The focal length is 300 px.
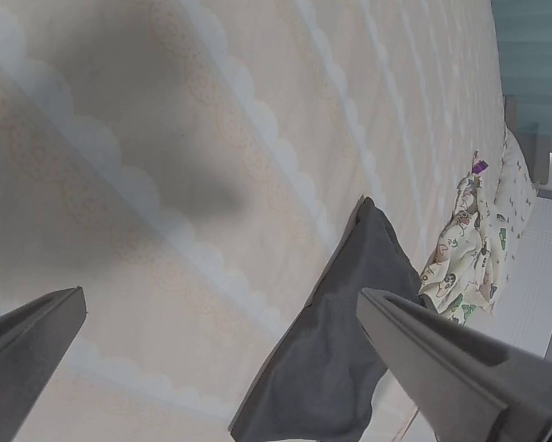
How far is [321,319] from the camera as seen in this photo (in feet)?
0.804

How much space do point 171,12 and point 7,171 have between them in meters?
0.095

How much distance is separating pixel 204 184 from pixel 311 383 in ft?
0.723

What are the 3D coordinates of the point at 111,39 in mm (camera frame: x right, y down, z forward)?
(-63, -69, 89)

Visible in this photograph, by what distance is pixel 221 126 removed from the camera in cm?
14.0

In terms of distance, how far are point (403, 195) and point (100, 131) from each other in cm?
32.1

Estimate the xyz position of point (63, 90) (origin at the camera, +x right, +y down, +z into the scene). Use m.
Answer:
(-0.077, -0.045, 0.083)

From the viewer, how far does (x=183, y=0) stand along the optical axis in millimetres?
103

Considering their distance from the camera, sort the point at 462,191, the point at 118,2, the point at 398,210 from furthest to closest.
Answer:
the point at 462,191 → the point at 398,210 → the point at 118,2

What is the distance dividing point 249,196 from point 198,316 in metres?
0.074

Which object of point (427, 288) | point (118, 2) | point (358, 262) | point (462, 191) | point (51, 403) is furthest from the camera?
point (462, 191)

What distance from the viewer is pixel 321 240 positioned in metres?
0.233

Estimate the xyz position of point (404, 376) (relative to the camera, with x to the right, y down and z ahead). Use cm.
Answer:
(3.7, 4.5, 8.1)

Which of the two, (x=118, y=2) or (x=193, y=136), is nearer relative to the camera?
(x=118, y=2)

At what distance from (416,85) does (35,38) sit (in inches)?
13.79

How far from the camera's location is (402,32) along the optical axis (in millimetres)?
256

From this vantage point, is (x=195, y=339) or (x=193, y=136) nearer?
(x=193, y=136)

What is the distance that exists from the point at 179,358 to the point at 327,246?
13.6cm

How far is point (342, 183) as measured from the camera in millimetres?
234

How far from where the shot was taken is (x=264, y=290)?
202 mm

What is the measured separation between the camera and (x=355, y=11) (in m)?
0.193

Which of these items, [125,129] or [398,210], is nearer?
[125,129]

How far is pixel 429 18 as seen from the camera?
0.307 meters
